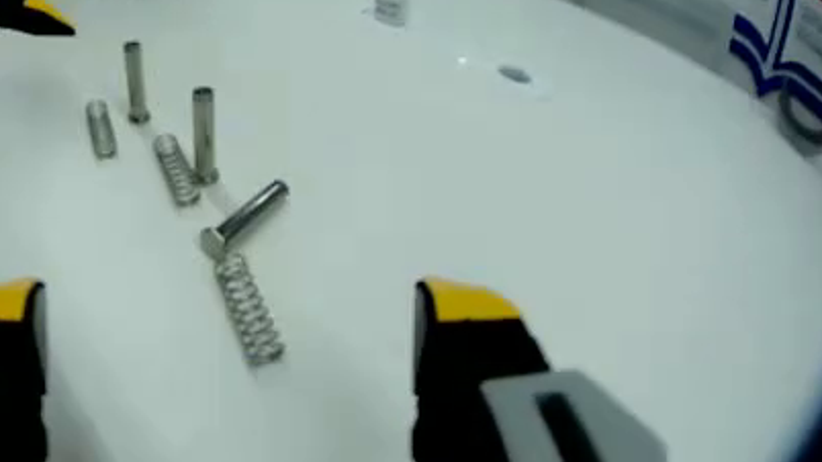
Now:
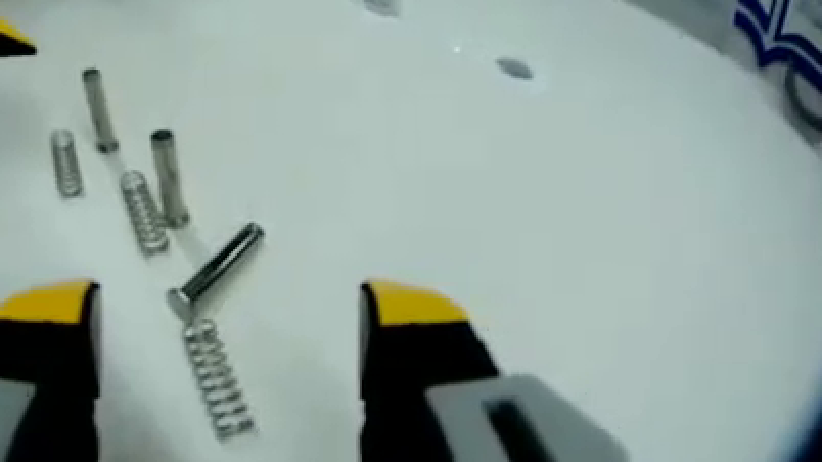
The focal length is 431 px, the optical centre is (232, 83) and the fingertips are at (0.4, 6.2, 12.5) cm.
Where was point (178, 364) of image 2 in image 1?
[210, 298]
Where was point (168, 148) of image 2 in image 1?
[207, 105]
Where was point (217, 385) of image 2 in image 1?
[248, 317]
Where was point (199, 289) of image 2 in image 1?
[232, 230]
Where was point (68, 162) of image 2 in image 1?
[103, 128]
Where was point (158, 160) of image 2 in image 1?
[197, 116]
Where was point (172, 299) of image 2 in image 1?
[206, 239]
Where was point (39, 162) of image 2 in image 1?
[74, 127]
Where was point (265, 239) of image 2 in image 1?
[289, 195]
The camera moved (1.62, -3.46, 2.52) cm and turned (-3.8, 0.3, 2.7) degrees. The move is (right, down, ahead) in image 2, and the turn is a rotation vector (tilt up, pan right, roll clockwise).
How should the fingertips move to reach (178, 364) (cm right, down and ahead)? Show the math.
In image 1: (210, 298)
Lens distortion: too large to triangulate
Depth by eye ≈ 15.2 cm
Right of the camera ≈ -2.2 cm
Down from the camera ≈ 11.8 cm
Offset = (right, down, depth) - fingertips = (-2.2, 11.8, 15.2) - (0.4, 6.2, 12.5) = (-2.6, 5.6, 2.7) cm
Between the fingers? no
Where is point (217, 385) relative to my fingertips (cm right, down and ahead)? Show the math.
In image 1: (248, 317)
Lens distortion: too large to triangulate
Depth by eye ≈ 14.4 cm
Right of the camera ≈ -0.6 cm
Down from the camera ≈ 12.3 cm
Offset = (right, down, depth) - fingertips = (-0.6, 12.3, 14.4) - (0.4, 6.2, 12.5) = (-1.0, 6.1, 1.9) cm
Between the fingers? no
